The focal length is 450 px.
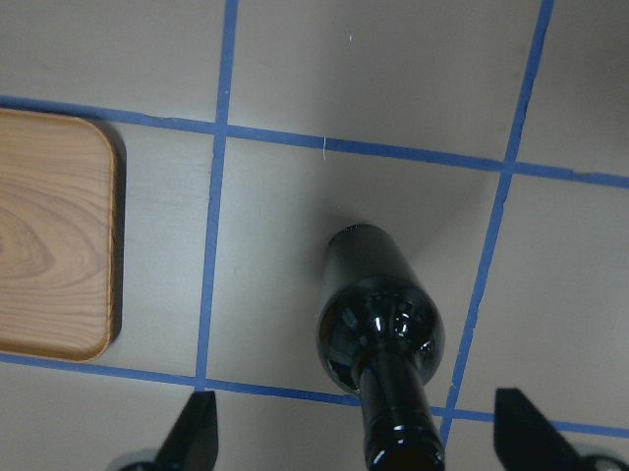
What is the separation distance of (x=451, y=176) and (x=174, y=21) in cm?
25.6

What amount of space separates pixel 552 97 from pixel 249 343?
0.336 meters

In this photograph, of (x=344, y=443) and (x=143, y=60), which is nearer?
(x=143, y=60)

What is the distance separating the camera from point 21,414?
448mm

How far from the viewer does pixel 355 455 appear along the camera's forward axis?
1.486 ft

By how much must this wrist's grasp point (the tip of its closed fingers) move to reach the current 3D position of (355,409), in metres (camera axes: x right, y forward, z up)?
(0.023, 0.279, -0.111)

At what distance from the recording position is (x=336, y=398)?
1.433 ft

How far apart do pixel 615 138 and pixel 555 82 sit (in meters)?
0.070

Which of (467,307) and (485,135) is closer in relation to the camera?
(485,135)

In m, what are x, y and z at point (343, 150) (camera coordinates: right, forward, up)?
(0.020, 0.379, 0.070)

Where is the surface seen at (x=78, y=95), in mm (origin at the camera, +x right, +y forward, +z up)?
(-197, 372, 114)

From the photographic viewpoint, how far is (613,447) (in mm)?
445

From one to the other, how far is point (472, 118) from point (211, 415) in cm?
31.7

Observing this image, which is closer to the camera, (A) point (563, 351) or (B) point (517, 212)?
(B) point (517, 212)

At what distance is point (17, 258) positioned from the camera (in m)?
0.406

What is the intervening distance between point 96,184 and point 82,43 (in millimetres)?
113

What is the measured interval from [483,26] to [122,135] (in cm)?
30.3

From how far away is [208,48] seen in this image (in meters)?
0.361

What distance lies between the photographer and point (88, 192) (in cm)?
39.0

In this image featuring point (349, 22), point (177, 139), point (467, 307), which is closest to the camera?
point (349, 22)

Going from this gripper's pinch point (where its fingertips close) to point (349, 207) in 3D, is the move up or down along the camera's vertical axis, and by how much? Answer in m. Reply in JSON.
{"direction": "up", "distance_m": 0.082}

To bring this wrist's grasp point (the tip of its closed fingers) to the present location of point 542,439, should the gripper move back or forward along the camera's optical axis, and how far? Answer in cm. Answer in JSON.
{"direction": "back", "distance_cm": 4.5}

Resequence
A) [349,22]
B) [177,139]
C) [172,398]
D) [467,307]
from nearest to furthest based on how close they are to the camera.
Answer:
1. [349,22]
2. [177,139]
3. [467,307]
4. [172,398]

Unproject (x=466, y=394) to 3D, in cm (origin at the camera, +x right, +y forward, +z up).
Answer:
(14.0, 43.3, -15.3)

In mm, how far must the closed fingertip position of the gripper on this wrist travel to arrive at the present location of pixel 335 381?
96

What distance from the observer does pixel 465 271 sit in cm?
40.3

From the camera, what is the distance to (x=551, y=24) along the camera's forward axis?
35.1 cm
